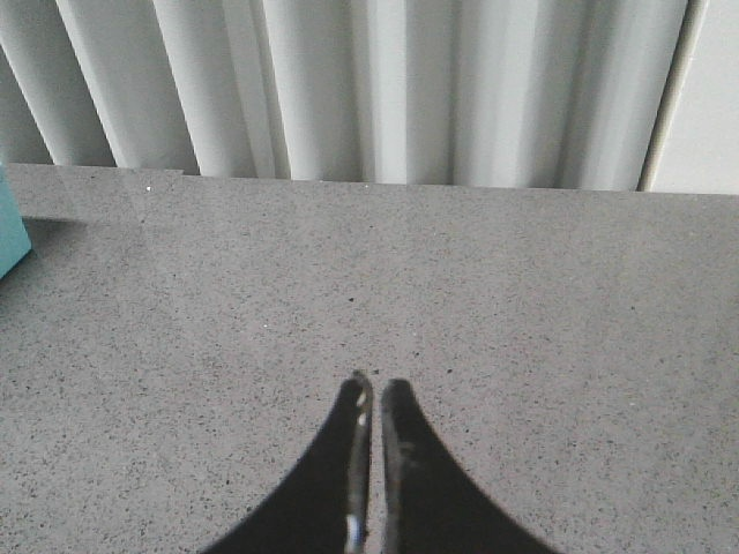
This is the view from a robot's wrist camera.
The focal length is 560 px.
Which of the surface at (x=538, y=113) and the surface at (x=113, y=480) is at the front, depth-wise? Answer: It's the surface at (x=113, y=480).
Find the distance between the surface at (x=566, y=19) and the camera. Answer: Its depth is about 56.7 cm.
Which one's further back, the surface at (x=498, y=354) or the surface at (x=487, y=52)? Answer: The surface at (x=487, y=52), it's more distant.
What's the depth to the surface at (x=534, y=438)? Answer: 40.9 cm, roughly.
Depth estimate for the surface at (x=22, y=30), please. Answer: Maybe 67.8 cm.
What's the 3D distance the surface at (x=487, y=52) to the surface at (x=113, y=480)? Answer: 52.1 cm or so.
